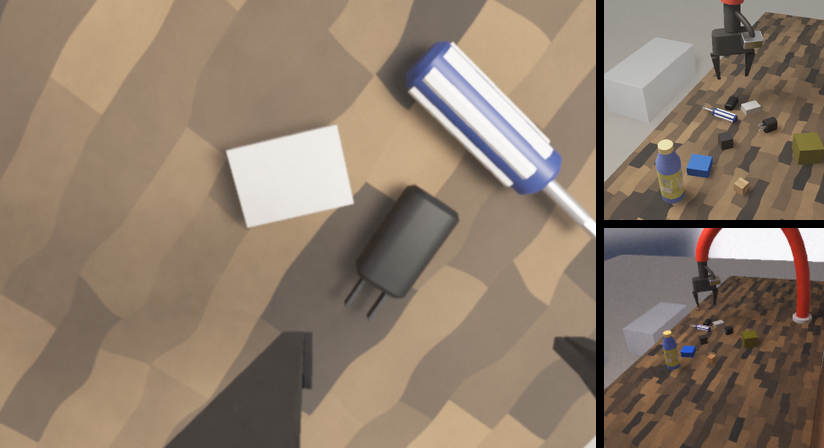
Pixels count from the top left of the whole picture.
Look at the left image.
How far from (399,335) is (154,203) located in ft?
0.444

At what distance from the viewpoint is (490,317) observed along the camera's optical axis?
23.8 centimetres

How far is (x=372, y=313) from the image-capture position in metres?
0.225

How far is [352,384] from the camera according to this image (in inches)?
9.81

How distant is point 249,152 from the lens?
0.677 feet

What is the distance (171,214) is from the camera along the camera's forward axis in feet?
0.764

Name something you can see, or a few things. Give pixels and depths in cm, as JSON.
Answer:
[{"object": "screwdriver", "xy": [491, 127], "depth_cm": 19.3}, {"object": "block", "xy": [291, 175], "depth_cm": 20.8}, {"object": "plug", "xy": [403, 245], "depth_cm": 21.0}]

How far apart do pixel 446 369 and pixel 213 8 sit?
0.202 metres

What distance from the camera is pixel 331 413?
254 mm

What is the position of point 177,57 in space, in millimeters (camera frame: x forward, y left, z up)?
(217, 52, 71)

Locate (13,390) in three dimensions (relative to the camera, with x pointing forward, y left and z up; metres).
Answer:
(0.258, 0.146, -0.086)

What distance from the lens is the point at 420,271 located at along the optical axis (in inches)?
8.43

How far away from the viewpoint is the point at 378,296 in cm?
23.8

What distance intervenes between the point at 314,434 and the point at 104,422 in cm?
11.0

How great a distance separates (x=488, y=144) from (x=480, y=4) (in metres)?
0.061
